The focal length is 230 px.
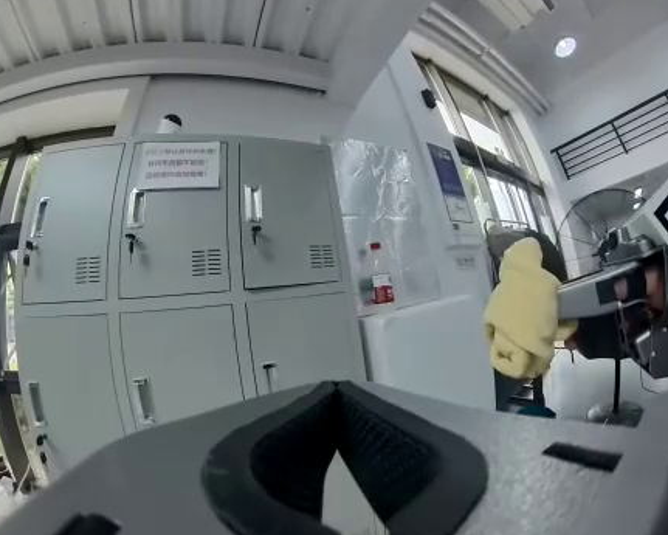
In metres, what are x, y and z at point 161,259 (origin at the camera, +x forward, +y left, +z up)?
(0.475, 0.403, 0.018)

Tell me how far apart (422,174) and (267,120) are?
1108 millimetres

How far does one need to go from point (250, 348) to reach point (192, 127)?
1155mm

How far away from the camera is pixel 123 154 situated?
46.4cm

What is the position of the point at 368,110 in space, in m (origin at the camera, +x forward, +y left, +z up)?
(1.521, -0.253, 1.147)

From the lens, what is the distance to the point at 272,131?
1.16m

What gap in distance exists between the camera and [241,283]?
21.27 inches

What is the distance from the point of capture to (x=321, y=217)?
0.66 metres

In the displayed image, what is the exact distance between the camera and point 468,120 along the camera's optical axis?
2.89 m

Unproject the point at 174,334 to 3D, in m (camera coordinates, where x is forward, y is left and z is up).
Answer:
(0.453, 0.358, -0.150)

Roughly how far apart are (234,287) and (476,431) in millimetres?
553

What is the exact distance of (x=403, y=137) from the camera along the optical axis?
1.61 m

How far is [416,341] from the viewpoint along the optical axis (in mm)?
641

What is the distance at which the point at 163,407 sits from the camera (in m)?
0.41

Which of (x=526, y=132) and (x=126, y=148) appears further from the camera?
(x=526, y=132)

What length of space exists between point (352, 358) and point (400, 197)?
65.5 cm

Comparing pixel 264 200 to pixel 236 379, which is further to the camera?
pixel 264 200

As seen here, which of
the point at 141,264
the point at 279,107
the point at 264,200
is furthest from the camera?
the point at 279,107

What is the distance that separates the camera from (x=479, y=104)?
3.43 metres

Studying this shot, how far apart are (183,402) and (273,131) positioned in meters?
1.30

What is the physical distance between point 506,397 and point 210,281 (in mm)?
1494

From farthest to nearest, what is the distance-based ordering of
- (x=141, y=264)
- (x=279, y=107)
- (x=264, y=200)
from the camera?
1. (x=279, y=107)
2. (x=264, y=200)
3. (x=141, y=264)
